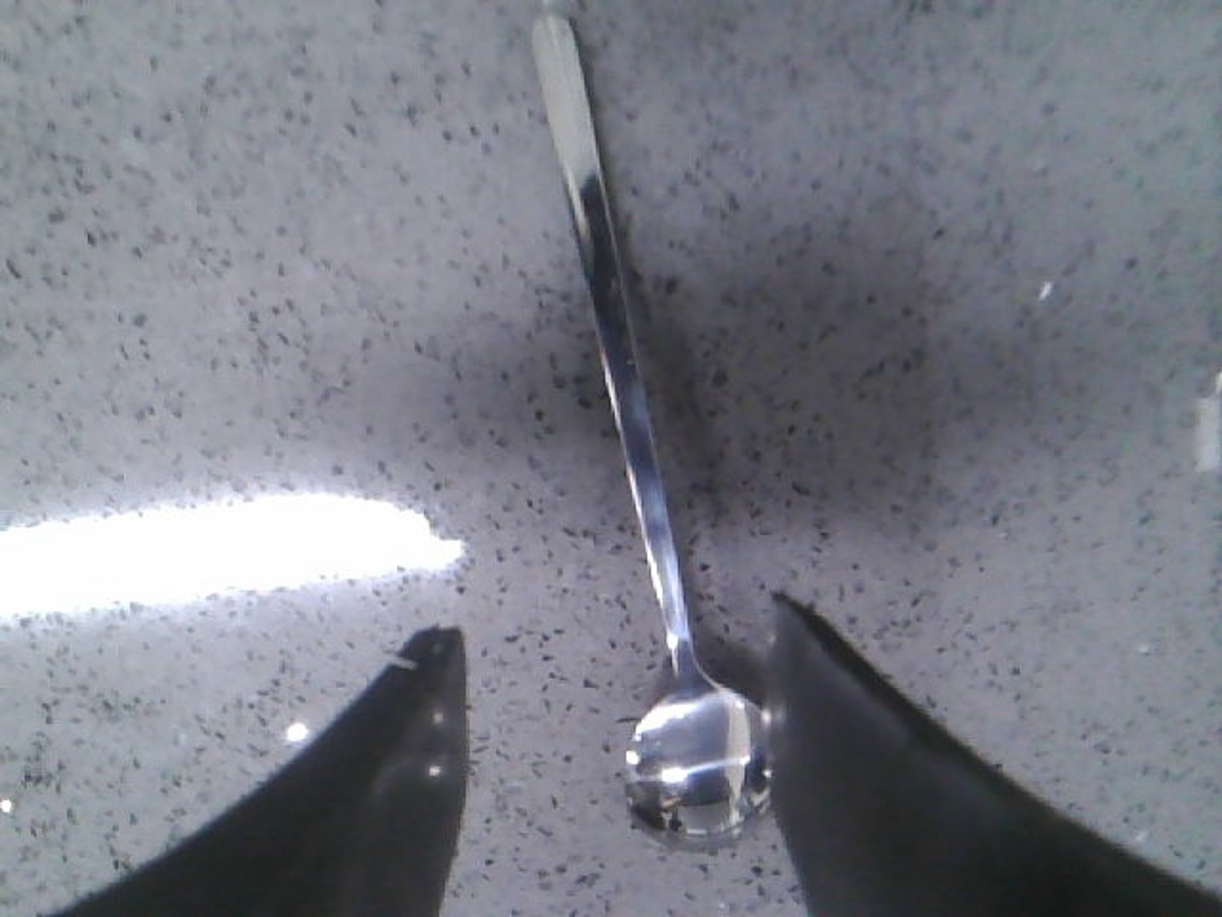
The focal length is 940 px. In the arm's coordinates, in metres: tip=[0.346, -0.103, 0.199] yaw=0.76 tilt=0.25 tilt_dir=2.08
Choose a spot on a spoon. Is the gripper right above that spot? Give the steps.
Spoon: at (697, 759)
Spot straight below the gripper: (599, 536)
Gap right in the image ≈ 0.020 m
Gap up in the image ≈ -0.049 m
Image right, in the arm's axes = (cos(yaw), sin(yaw)) = (cos(0.76), sin(0.76)) = (0.725, 0.689)
Image up, in the arm's axes = (-sin(yaw), cos(yaw)) = (-0.689, 0.725)
Move = gap right * image right + gap up * image up = 0.020 * (0.725, 0.689) + (-0.049) * (-0.689, 0.725) = (0.048, -0.022) m
Goal = tip + move = (0.346, -0.103) + (0.048, -0.022) = (0.394, -0.125) m
Length of the move = sqrt(0.048^2 + (-0.022)^2) = 0.053 m
Lined up (within 0.02 m)? 0.053 >= 0.02, so no
